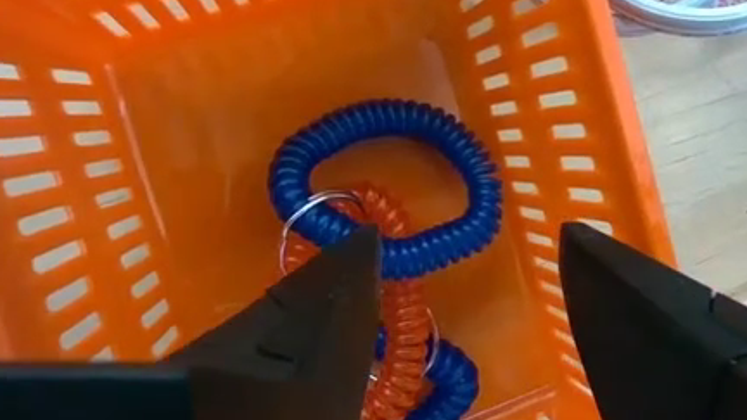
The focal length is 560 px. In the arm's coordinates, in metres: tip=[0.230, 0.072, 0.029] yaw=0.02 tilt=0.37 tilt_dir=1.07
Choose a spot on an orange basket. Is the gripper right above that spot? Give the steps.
Orange basket: pixel (21, 125)
Where the gripper would land: (450, 225)
Error right in the image: about -0.083 m
Error up in the image: about 0.024 m
Image right, in the arm's axes = (cos(yaw), sin(yaw)) = (cos(0.02), sin(0.02)) = (1.000, 0.020)
Image up, in the arm's axes = (-sin(yaw), cos(yaw)) = (-0.020, 1.000)
Move = error right * image right + error up * image up = -0.083 * (1.000, 0.020) + 0.024 * (-0.020, 1.000) = (-0.083, 0.022) m
Target = tip + move = (0.230, 0.072) + (-0.083, 0.022) = (0.147, 0.094) m
Length of the move = sqrt((-0.083)^2 + 0.022^2) = 0.086 m
Lined up (within 0.02 m)? 0.086 >= 0.02, so no
